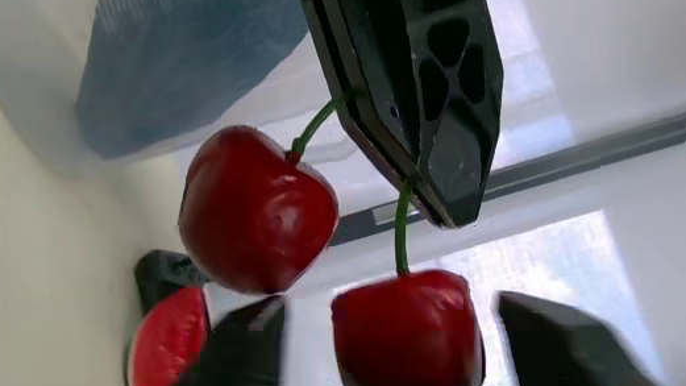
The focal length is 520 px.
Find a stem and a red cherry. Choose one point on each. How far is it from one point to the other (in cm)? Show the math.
Stem: at (407, 191), depth: about 10.3 cm
Red cherry: at (258, 218), depth: about 9.8 cm
Offset in the image plane: about 2.9 cm
Depth offset = 10.3 - 9.8 = 0.5 cm
Distance = sqrt(offset in the image plane^2 + depth offset^2) = sqrt(2.9^2 + 0.5^2) = 2.9 cm
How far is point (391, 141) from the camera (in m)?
0.092
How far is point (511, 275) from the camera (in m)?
0.757
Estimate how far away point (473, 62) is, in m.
0.093
